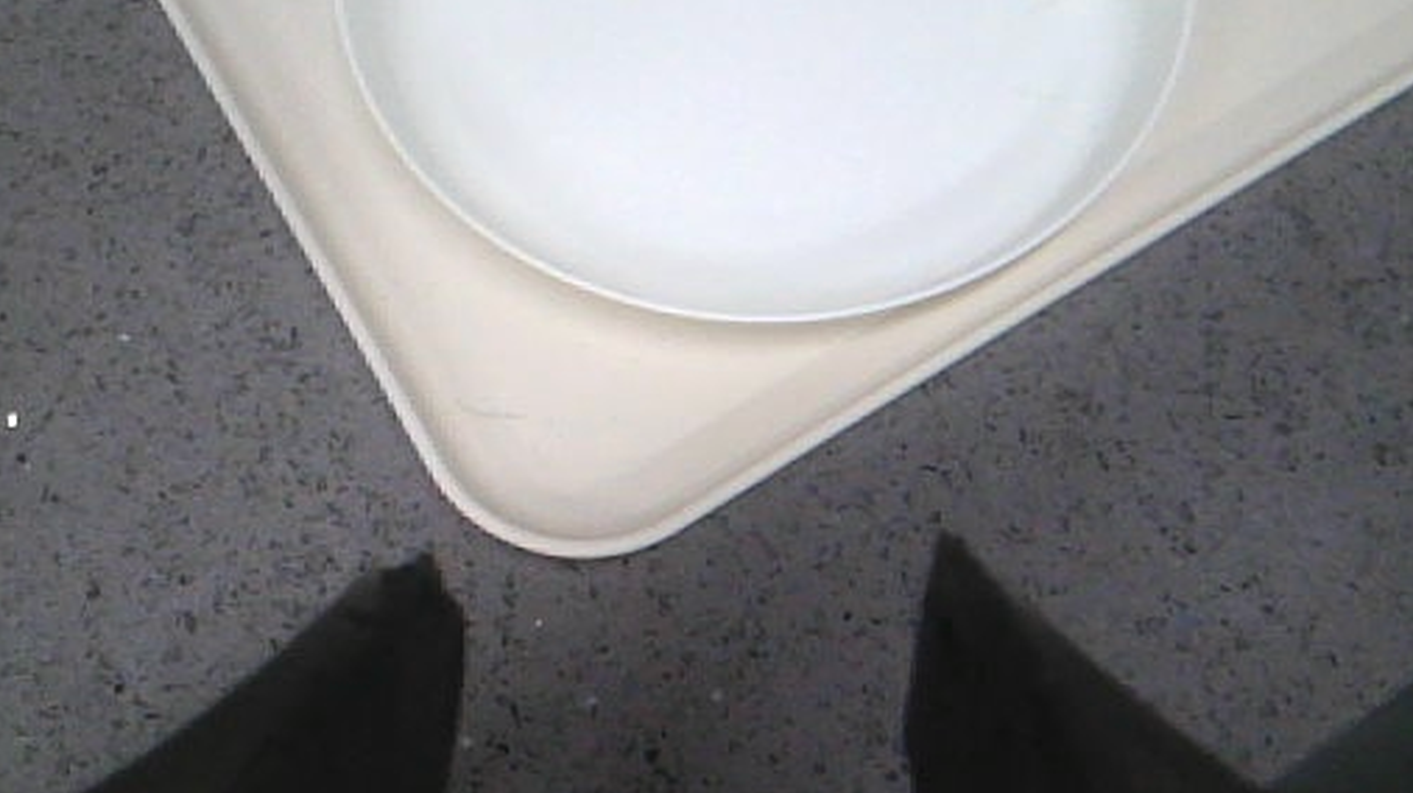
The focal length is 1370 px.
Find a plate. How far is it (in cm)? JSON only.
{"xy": [749, 32], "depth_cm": 31.0}
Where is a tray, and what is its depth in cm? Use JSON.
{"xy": [582, 423], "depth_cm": 27.6}
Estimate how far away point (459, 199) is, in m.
0.28
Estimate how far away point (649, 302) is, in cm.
27.5
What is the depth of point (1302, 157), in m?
0.30
